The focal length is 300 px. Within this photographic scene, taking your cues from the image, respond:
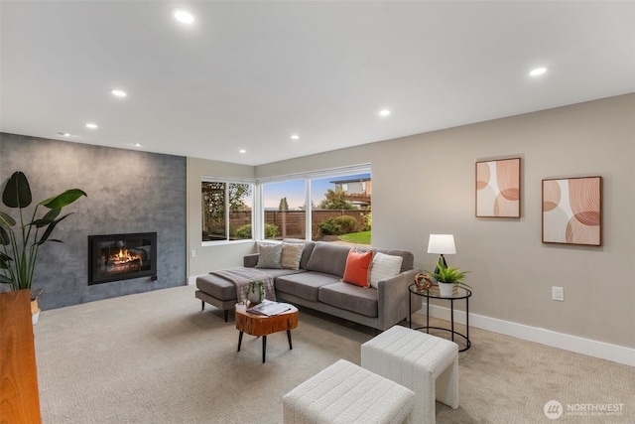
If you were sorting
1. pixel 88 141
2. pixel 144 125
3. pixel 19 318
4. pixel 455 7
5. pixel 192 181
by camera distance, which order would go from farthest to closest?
pixel 192 181, pixel 88 141, pixel 144 125, pixel 455 7, pixel 19 318

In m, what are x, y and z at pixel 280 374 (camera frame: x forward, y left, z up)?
(2.46, 0.31, -1.35)

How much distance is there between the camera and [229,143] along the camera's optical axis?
4.41 meters

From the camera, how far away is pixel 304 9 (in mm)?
1517

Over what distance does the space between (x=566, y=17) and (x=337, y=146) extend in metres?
3.25

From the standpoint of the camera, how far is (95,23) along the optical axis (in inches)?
64.1

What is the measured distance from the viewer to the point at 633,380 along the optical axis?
7.68 ft

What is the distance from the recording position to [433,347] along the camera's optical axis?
204 cm

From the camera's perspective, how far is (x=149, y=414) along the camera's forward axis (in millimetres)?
1990

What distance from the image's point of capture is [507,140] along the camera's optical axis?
10.5 feet

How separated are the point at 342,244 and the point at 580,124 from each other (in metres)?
3.32

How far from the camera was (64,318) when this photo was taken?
148 inches

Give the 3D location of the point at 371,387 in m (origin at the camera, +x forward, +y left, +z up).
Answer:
(1.56, -0.29, -0.93)

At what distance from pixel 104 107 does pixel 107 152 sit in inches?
80.9

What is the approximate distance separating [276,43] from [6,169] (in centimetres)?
425

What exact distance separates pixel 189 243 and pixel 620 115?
5.92 m

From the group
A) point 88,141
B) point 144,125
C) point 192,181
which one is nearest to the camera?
point 144,125

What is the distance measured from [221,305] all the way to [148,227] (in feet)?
7.55

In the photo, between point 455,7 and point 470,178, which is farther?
point 470,178

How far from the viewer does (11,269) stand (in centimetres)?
357

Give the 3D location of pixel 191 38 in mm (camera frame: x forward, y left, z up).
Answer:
(1759, 744, 1029)

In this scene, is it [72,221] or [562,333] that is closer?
[562,333]

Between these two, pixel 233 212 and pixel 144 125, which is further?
pixel 233 212
